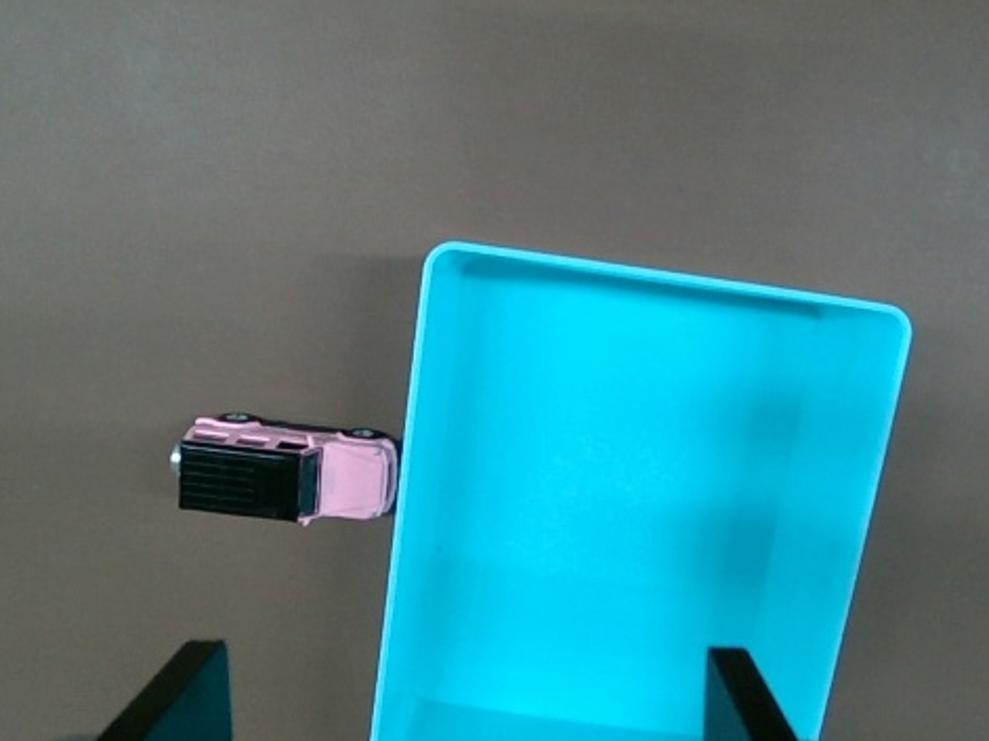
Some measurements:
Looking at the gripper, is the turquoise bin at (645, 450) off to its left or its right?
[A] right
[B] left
[A]
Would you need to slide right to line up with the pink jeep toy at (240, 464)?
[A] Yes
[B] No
[B]
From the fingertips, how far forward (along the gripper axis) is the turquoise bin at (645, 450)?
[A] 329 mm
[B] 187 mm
[A]
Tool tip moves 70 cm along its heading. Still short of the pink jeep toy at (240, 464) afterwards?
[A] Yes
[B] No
[B]
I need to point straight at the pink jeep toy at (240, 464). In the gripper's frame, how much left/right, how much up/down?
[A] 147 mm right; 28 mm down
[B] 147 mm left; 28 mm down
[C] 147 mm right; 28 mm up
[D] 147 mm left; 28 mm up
[B]
